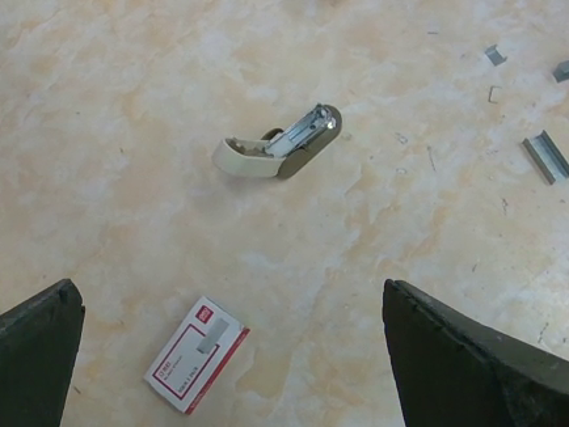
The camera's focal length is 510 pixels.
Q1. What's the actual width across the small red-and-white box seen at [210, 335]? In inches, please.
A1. 1.6in

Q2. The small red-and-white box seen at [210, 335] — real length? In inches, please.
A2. 2.7in

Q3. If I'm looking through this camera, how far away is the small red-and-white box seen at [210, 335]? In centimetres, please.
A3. 33.7cm

